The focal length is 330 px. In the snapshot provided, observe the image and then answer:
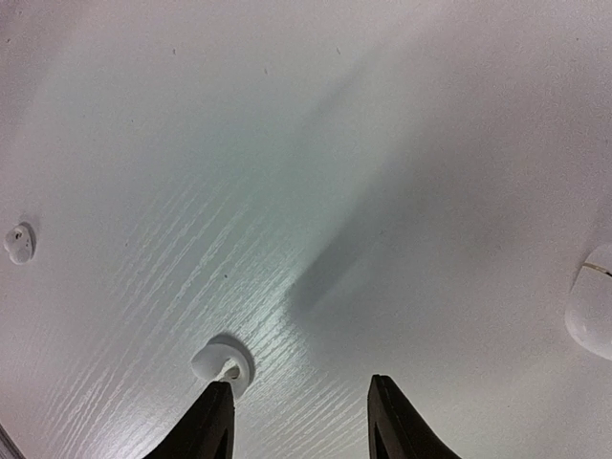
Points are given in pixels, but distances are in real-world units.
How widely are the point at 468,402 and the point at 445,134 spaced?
11.4 cm

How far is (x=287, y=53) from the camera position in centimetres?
12.4

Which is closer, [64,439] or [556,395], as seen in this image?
[556,395]

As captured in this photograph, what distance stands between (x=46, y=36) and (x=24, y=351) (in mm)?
230

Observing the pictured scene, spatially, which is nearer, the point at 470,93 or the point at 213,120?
the point at 470,93

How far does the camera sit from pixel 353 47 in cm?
11.8

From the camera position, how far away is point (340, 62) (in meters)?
0.120

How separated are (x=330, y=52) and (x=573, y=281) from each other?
14.2cm

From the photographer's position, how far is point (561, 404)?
10.8cm

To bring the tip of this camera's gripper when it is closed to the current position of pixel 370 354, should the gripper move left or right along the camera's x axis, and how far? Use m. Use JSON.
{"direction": "right", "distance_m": 0.030}

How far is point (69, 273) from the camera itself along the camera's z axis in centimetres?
15.6

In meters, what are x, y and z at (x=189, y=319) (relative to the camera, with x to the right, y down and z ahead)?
(-0.050, 0.041, 0.141)

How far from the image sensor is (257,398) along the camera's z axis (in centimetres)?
13.7

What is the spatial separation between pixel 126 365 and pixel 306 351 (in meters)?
0.102

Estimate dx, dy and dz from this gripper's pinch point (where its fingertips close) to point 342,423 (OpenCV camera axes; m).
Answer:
(0.020, 0.034, 0.036)

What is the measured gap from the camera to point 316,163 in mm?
125

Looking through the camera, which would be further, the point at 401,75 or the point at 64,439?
the point at 64,439

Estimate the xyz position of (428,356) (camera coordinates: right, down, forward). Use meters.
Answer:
(0.053, 0.051, 0.120)

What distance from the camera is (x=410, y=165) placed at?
0.118 m

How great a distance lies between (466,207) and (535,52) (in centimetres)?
7.9

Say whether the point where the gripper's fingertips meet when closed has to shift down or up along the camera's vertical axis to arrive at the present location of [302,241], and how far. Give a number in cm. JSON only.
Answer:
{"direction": "up", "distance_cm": 4.8}

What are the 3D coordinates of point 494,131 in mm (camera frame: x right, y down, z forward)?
(77, -39, 110)

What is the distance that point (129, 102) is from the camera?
14.1 centimetres

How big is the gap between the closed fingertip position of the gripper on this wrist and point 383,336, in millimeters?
47

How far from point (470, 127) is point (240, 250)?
0.105 meters
